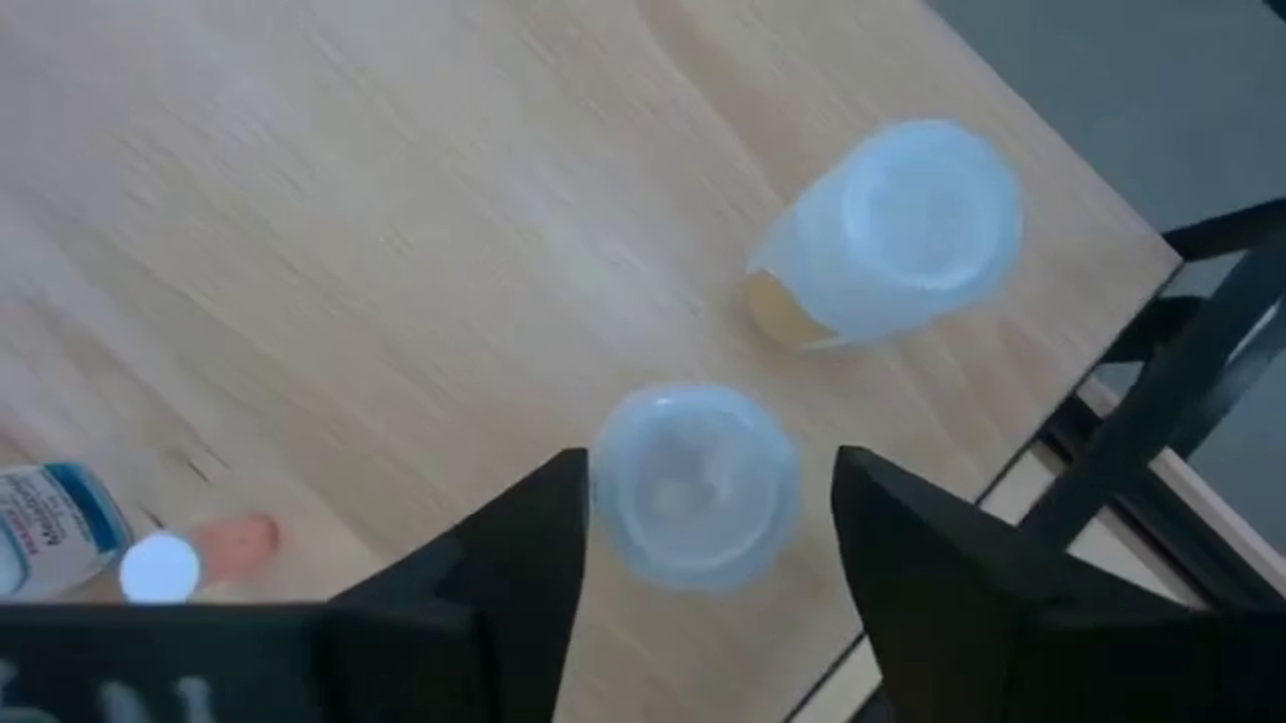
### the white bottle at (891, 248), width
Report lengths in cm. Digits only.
3.1

